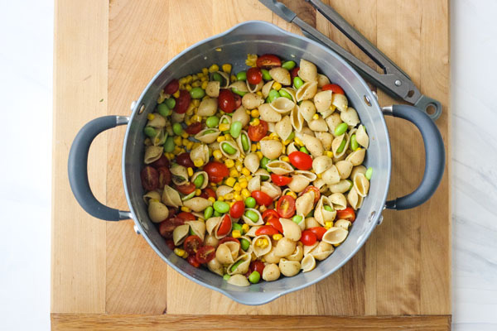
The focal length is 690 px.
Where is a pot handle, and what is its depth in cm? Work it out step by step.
Pixel: (82, 168)
Endpoints: (90, 121), (93, 216)
Span in the image = √((93 − 90)² + (216 − 121)²) = 95 px
Actual span ≈ 9.0 cm
Distance from the camera = focal length × actual span / span in the image = 690 × 9.0 / 95 = 65.4 cm
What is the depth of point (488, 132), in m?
0.814
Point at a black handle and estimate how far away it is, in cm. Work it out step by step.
Pixel: (430, 156)
Endpoints: (417, 108), (422, 203)
Span in the image = √((422 − 417)² + (203 − 108)²) = 95 px
Actual span ≈ 9.0 cm
Distance from the camera = focal length × actual span / span in the image = 690 × 9.0 / 95 = 65.4 cm
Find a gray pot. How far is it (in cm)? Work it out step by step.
Pixel: (238, 54)
Endpoints: (69, 156), (443, 146)
Span in the image = √((443 − 69)² + (156 − 146)²) = 374 px
Actual span ≈ 37.9 cm
Distance from the camera = focal length × actual span / span in the image = 690 × 37.9 / 374 = 69.9 cm
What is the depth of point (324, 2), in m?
0.760
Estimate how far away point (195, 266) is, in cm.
73.2
